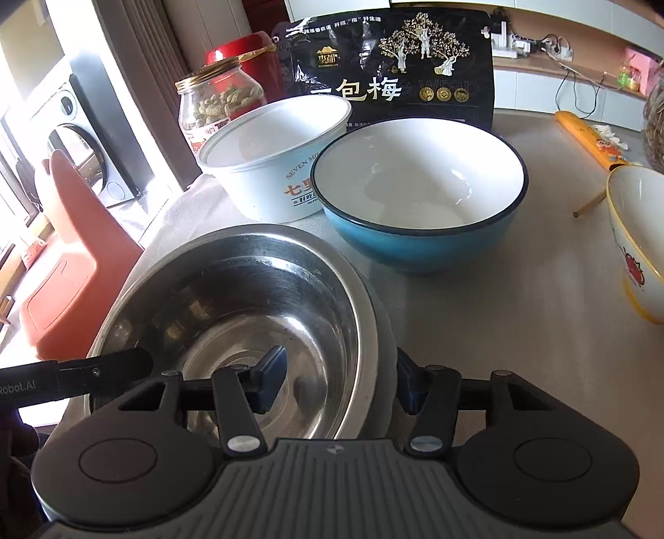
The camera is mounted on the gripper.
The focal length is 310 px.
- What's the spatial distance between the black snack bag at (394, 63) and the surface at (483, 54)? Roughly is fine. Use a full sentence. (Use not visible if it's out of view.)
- The distance separating the black snack bag at (394, 63) and the surface at (483, 54) is roughly 10 centimetres.
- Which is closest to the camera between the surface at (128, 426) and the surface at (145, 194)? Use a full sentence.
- Looking at the surface at (128, 426) and the surface at (145, 194), the camera sits closer to the surface at (128, 426).
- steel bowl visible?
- Yes
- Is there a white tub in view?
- Yes
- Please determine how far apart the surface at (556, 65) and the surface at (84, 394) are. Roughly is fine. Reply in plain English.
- Straight-line distance, the surface at (556, 65) to the surface at (84, 394): 200 centimetres.
